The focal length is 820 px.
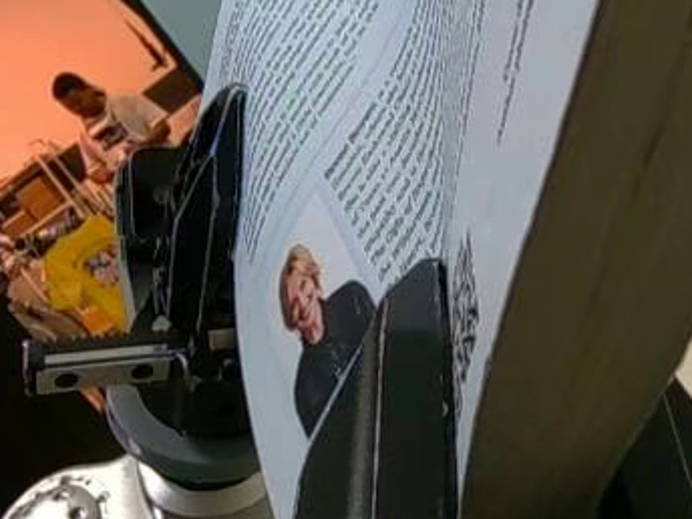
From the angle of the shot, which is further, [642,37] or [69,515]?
[69,515]

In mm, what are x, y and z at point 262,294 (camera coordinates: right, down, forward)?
(-18, 7, 181)

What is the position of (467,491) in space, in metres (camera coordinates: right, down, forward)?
(0.010, 0.018, 0.065)

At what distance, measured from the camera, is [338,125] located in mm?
148

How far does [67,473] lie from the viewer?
305mm

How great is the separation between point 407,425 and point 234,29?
0.160 meters

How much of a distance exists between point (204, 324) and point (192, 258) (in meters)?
0.020

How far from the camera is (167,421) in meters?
0.267

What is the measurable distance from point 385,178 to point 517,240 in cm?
7.0

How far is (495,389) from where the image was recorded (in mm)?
61

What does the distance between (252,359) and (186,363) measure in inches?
2.36

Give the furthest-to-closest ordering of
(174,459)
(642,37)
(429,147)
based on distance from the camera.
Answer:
1. (174,459)
2. (429,147)
3. (642,37)

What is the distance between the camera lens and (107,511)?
0.287m

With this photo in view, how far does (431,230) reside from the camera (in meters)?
0.111

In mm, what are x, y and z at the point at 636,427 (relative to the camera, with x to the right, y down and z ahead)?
(23, 13, 62)

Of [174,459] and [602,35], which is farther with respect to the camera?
[174,459]

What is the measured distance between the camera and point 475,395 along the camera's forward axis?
0.207 ft

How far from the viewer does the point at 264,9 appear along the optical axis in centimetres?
19.0

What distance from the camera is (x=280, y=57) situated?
17.7 centimetres

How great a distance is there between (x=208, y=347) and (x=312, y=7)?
0.109 m

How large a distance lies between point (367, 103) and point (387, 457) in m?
0.083

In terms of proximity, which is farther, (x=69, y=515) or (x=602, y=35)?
(x=69, y=515)

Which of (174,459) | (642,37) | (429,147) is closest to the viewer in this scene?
(642,37)
